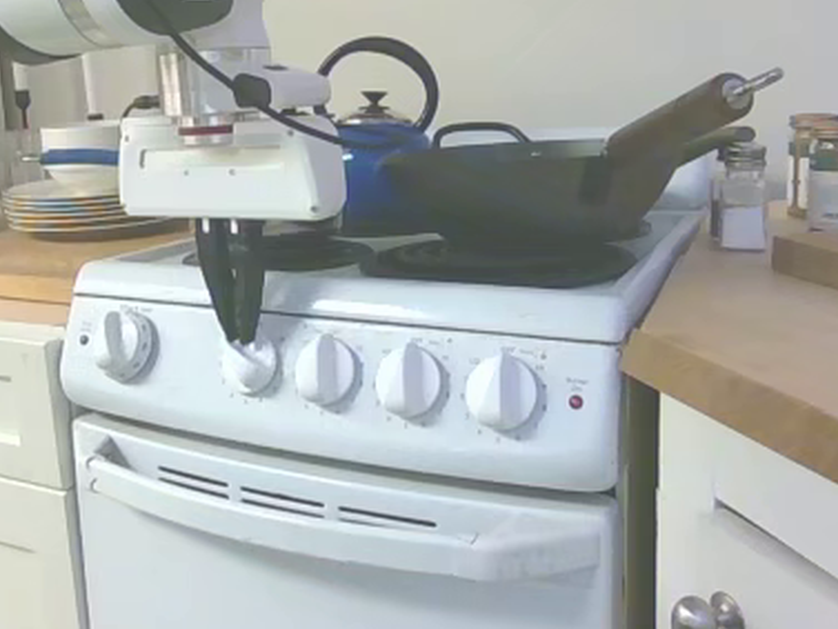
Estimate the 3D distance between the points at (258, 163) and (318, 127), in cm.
5.2
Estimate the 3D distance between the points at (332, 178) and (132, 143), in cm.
18.0
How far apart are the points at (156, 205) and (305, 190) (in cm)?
14.5
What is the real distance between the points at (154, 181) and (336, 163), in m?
0.16
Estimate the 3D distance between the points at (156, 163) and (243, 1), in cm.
15.0
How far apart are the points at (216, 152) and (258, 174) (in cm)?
4.4
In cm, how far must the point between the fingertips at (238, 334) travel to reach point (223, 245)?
7.3
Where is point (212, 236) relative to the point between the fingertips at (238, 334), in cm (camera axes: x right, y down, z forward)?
-1.9, -7.8, -1.4
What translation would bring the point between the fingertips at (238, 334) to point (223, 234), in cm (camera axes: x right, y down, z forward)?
-0.9, -8.0, -2.0
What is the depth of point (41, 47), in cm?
59.9
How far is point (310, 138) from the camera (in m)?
0.61
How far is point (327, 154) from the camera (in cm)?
62.4
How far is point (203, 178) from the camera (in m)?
0.67
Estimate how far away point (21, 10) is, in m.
0.57
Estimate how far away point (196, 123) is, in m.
0.65
